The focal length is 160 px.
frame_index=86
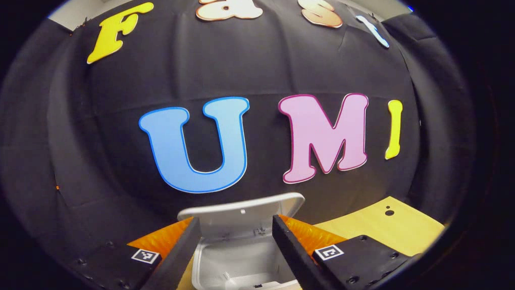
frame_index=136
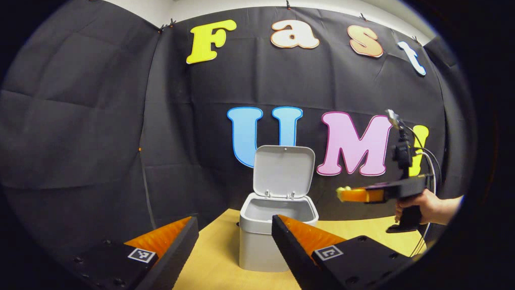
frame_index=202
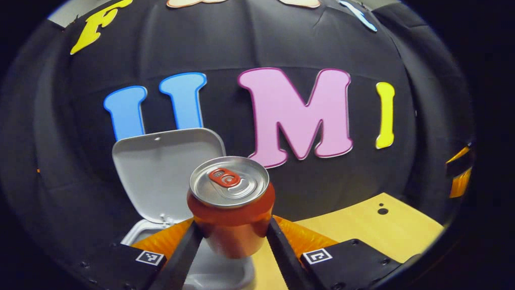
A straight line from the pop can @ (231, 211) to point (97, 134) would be 23 inches long.
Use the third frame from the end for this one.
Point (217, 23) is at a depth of 15 inches.
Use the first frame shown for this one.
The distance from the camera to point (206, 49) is 16 inches.
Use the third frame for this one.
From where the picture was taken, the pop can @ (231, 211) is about 3 inches away.
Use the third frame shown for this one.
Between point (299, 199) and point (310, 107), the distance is 14 inches.
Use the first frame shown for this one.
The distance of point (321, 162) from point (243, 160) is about 10 inches.
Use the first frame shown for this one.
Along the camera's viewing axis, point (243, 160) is 19 inches out.
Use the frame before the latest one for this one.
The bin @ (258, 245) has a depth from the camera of 14 inches.
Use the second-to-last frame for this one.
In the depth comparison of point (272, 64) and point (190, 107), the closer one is point (272, 64).
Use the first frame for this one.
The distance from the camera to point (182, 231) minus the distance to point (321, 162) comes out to -16 inches.
